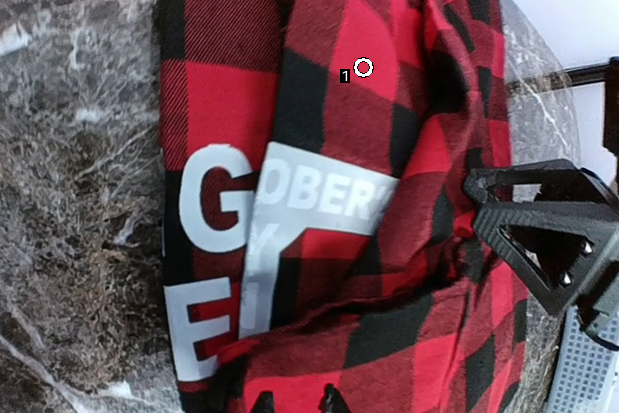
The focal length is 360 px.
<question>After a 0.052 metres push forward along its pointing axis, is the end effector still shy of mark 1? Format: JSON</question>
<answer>{"result": true}</answer>
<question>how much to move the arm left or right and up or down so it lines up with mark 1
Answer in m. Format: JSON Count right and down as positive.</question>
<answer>{"right_m": 0.027, "down_m": -0.086}</answer>
